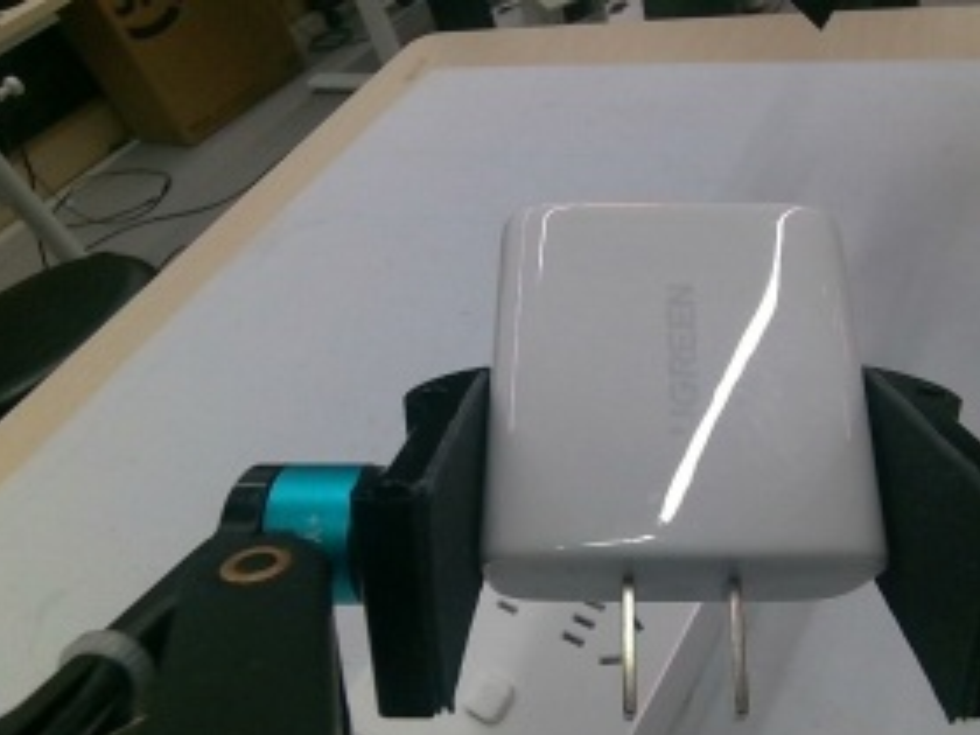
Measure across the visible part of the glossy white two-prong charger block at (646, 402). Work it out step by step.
Physical size ≈ 4.1 cm
Edges: (490, 400), (861, 406)
Size in pixels = √((861 - 490)² + (406 - 400)²) = 371 px
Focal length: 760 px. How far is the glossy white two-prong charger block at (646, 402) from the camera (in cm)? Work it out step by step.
Depth = focal length · physical size / size in pixels = 760 · 4.1 / 371 = 8.4 cm
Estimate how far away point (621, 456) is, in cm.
7.9
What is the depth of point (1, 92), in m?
1.50
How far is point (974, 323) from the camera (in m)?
0.32
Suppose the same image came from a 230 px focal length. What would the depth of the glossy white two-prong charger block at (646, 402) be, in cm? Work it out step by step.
Depth = focal length · physical size / size in pixels = 230 · 4.1 / 371 = 2.5 cm
